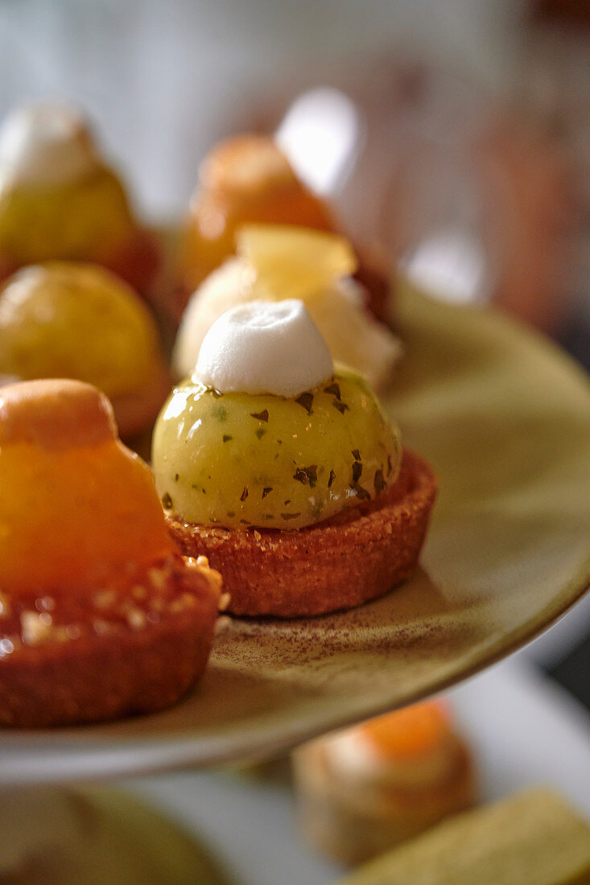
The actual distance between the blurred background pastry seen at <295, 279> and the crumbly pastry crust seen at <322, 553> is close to 3 inches.
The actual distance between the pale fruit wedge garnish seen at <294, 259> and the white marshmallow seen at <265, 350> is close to 3 inches.
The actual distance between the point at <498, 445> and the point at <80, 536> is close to 4 inches.
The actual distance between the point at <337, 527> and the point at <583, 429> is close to 3 inches.
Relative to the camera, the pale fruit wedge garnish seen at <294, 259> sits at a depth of 12 inches.
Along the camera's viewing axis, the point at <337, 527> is 9 inches out.
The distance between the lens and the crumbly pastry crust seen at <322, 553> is 9 inches.
